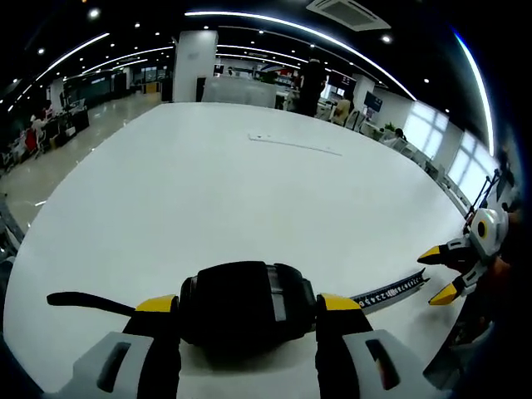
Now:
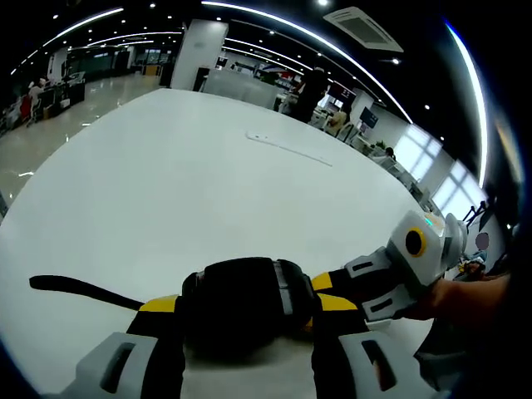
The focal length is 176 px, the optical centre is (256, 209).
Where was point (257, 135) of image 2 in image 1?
[259, 135]
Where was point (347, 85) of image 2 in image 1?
[345, 72]
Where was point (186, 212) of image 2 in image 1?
[194, 220]
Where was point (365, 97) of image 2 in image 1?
[365, 81]
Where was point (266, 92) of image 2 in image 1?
[266, 92]
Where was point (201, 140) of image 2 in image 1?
[204, 149]
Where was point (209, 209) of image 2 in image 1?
[215, 215]
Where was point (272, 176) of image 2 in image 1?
[278, 174]
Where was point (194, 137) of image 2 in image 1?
[197, 147]
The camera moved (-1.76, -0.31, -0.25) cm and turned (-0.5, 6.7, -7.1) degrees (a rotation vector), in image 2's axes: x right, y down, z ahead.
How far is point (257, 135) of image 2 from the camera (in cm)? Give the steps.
Match in image 1: (259, 135)
Lens distortion: too large to triangulate
Depth by eye: about 44.1 cm
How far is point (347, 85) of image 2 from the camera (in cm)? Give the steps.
Match in image 1: (345, 72)
Lens distortion: too large to triangulate
Depth by eye: about 468.9 cm
